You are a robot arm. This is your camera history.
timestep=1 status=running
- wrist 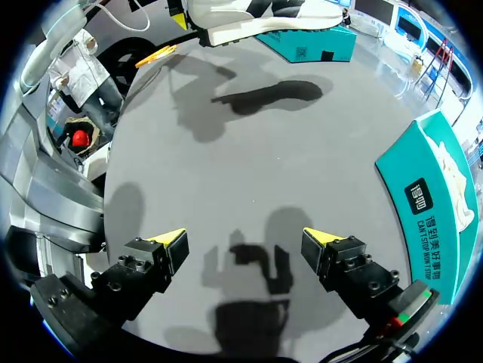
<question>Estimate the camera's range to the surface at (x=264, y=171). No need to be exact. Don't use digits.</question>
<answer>two hundred seventy-one millimetres</answer>
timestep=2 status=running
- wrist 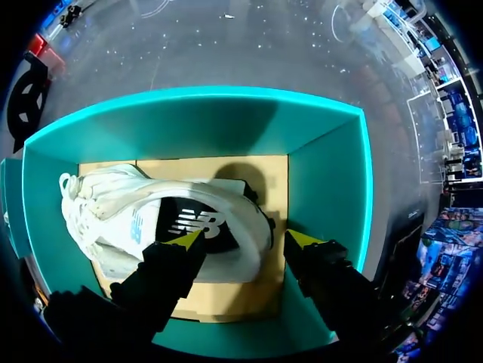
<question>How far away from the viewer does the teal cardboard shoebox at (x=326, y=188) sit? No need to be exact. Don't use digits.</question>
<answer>one hundred twenty-seven millimetres</answer>
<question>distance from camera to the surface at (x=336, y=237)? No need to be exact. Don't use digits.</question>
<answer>one hundred seven millimetres</answer>
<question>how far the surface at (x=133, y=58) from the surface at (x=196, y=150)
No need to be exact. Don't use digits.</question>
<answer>two hundred sixty-two millimetres</answer>
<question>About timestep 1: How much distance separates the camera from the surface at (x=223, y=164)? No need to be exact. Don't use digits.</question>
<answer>two hundred eighty-six millimetres</answer>
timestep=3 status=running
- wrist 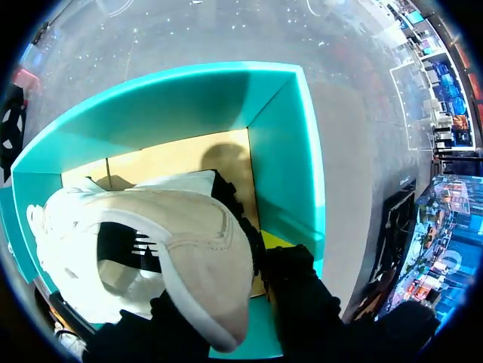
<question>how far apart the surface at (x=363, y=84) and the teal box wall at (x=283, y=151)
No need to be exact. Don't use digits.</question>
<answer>three hundred sixty-two millimetres</answer>
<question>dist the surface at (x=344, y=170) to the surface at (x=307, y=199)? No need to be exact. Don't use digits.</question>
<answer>two hundred twenty-two millimetres</answer>
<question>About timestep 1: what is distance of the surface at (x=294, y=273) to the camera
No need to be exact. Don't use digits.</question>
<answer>one hundred ninety-seven millimetres</answer>
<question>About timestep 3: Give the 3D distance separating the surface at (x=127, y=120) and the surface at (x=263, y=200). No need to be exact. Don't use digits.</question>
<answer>one hundred sixty millimetres</answer>
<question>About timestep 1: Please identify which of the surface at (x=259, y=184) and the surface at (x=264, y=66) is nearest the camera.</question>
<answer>the surface at (x=259, y=184)</answer>
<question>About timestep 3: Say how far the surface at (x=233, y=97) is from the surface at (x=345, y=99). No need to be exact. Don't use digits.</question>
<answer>two hundred seventy-six millimetres</answer>
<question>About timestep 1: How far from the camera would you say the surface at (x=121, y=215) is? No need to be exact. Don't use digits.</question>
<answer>two hundred sixty-two millimetres</answer>
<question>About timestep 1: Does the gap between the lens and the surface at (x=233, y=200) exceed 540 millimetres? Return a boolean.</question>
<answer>false</answer>
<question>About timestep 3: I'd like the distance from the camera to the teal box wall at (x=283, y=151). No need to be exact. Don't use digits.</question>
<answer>one hundred seventeen millimetres</answer>
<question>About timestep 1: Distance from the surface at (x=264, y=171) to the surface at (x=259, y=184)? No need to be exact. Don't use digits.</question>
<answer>twenty-five millimetres</answer>
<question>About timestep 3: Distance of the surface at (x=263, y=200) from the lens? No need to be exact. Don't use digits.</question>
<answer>one hundred eighty-four millimetres</answer>
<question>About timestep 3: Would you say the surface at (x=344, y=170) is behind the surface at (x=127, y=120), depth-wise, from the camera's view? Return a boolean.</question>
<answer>true</answer>
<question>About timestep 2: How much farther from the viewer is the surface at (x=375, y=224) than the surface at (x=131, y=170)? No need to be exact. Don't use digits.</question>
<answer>seventy-two millimetres</answer>
